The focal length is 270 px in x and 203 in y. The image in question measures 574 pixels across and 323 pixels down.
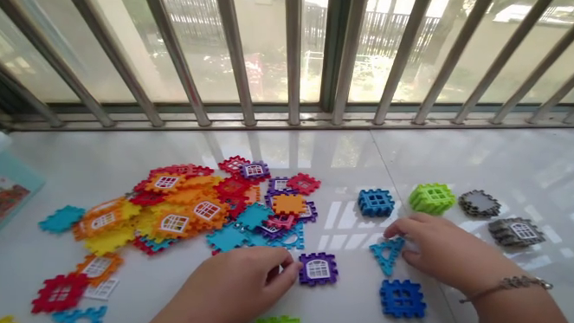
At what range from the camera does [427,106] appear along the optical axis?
58.2 cm

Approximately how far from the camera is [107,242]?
0.39 metres

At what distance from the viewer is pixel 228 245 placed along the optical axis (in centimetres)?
38.7

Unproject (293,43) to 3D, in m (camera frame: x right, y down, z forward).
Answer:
(0.013, -0.257, 0.469)

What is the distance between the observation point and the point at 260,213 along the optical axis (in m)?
0.42

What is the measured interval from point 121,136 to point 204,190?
1.092 feet

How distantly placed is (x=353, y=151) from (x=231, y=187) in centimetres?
39.3

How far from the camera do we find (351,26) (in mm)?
446

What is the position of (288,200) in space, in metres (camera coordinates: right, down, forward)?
(0.003, 0.087, 0.435)

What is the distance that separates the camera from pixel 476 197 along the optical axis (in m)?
0.42

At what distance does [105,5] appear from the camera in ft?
5.34

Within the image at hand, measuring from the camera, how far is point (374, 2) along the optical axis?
215.33 inches

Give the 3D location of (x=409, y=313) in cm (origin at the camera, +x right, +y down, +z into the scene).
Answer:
(14.8, 24.4, 29.4)

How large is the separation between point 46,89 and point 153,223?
0.67 metres

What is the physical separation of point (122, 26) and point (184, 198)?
1892mm

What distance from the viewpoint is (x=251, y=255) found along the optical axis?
27.7cm
